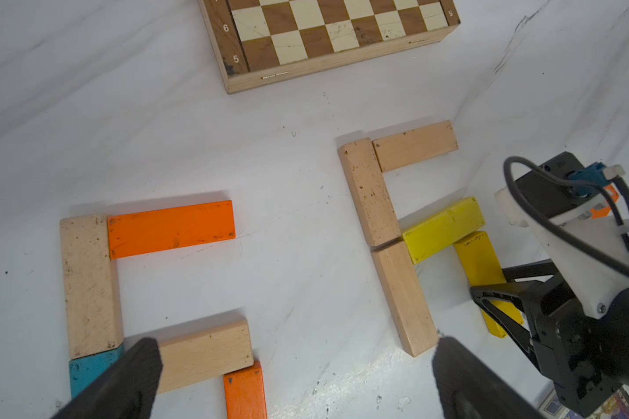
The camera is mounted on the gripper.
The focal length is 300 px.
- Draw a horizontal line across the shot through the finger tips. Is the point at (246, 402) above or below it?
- below
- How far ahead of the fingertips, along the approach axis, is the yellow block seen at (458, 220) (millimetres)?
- 176 millimetres
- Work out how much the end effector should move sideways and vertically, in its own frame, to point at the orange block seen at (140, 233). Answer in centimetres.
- left by 11.7 centimetres; down by 3.8 centimetres
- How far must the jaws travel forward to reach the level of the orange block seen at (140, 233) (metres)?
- 0.118 metres
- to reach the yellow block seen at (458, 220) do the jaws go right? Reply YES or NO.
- YES
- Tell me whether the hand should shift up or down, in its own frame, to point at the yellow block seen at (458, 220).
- down
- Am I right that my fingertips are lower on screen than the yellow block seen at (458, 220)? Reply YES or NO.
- YES
